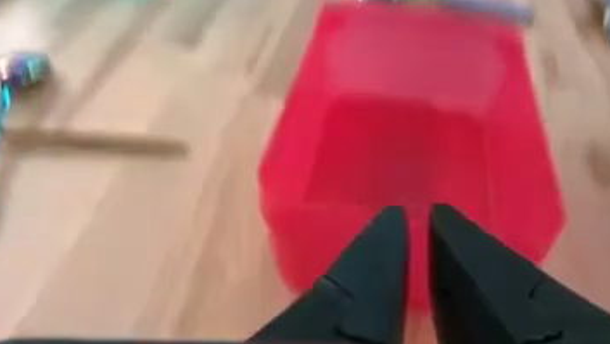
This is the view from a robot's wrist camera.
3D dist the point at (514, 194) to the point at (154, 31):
29.7 centimetres
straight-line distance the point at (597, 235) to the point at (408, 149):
12.1 centimetres
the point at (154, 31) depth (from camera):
44.0 centimetres
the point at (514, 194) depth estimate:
28.7 centimetres
